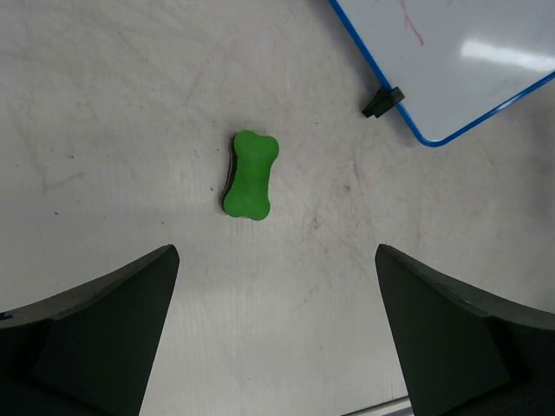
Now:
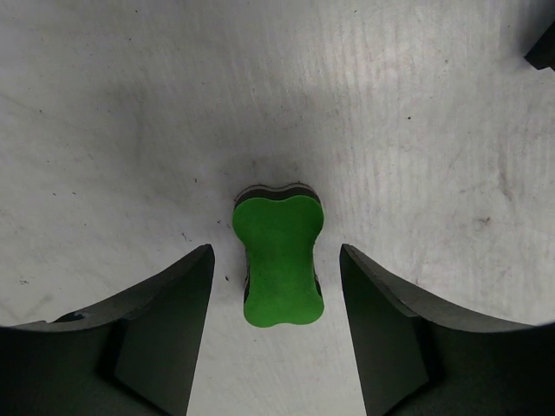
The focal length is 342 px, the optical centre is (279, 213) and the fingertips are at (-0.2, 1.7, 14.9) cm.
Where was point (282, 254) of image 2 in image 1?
[255, 165]
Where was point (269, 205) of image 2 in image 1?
[254, 136]
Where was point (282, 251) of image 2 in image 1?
[255, 164]
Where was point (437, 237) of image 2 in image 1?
[326, 192]
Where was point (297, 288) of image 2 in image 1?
[258, 191]
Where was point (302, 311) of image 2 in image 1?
[257, 209]
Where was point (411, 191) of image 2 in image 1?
[315, 160]
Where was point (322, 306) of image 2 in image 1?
[268, 209]
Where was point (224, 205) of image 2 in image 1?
[223, 140]
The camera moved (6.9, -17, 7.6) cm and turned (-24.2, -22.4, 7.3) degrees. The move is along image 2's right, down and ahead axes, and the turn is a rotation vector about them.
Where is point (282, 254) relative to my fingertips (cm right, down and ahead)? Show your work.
Match in image 1: (255, 165)
Lens distortion: small
Corrected for the turn = (255, 165) rotated by (24.2, 22.4, -7.3) degrees = (384, -17)
Disparity in y = -17 − 254 = -271 px
Pixels from centre = -17 − 213 = -230 px
Depth = (focal length × move down − pixels from centre × move ahead) ÷ disparity = (342 × (-17) − (-230) × 7.6) ÷ (-271) = (-5814 − (-1748)) ÷ (-271) = -4066 ÷ (-271) = 15.0 cm
Right of the camera = (x − centre x) × depth ÷ focal length = (282 − 279) × 15.0 ÷ 342 = 0.1 cm
Down from the camera = (y − centre y) × depth ÷ focal length = (254 − 213) × 15.0 ÷ 342 = 1.8 cm
Offset = (right, down, depth) − fingertips = (0.1, 1.8, 15.0) − (-0.2, 1.7, 14.9) = (0.3, 0.1, 0.1) cm
Between the fingers? yes
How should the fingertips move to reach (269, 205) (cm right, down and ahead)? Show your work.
Match in image 1: (254, 136)
Lens distortion: small
Corrected for the turn = (254, 136) rotated by (24.2, 22.4, -7.3) degrees = (380, -59)
Disparity in y = -59 − 205 = -264 px
Pixels from centre = -59 − 213 = -272 px
Depth = (focal length × move down − pixels from centre × move ahead) ÷ disparity = (342 × (-17) − (-272) × 7.6) ÷ (-264) = (-5814 − (-2067.2)) ÷ (-264) = -3746.8 ÷ (-264) = 14.2 cm
Right of the camera = (x − centre x) × depth ÷ focal length = (269 − 279) × 14.2 ÷ 342 = -0.4 cm
Down from the camera = (y − centre y) × depth ÷ focal length = (205 − 213) × 14.2 ÷ 342 = -0.3 cm
Offset = (right, down, depth) − fingertips = (-0.4, -0.3, 14.2) − (-0.2, 1.7, 14.9) = (-0.2, -2.0, -0.7) cm
Between the fingers? no
